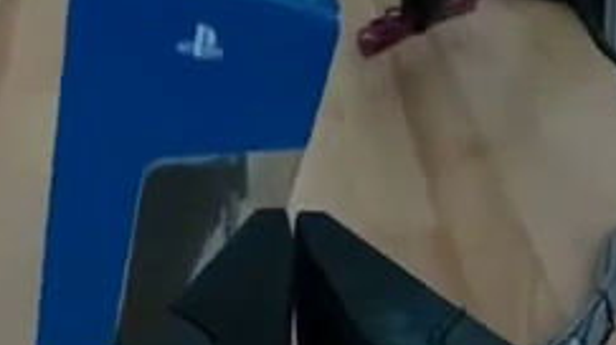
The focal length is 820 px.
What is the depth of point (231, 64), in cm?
20.0
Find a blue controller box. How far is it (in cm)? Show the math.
Position in the image: (186, 31)
Opposite edges: (61, 100), (314, 124)
Apparent span = √((314 - 61)² + (124 - 100)²) = 254 px
Actual span ≈ 6.4 cm
Distance from the camera = focal length · actual span / apparent span = 820 · 6.4 / 254 = 20.7 cm
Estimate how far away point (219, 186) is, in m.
0.225
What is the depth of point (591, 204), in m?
0.485
